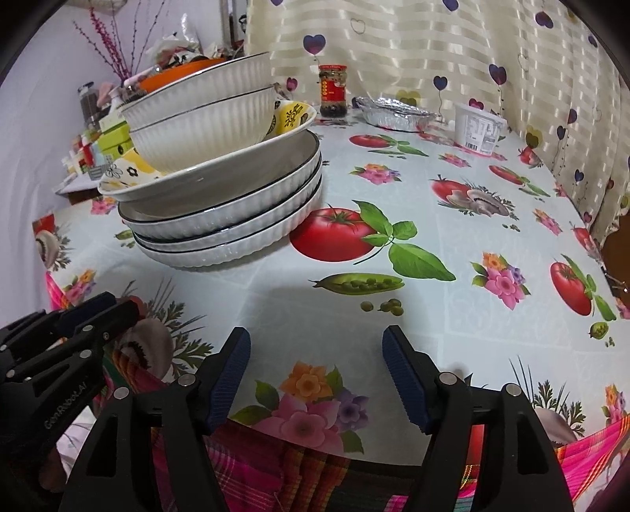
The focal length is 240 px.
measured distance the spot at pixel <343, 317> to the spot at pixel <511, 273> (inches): 5.8
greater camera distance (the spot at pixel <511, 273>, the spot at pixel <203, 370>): spot at pixel <511, 273>
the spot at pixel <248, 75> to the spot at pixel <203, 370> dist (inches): 6.2
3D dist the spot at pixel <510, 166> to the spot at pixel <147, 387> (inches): 23.8
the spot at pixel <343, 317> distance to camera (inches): 5.3
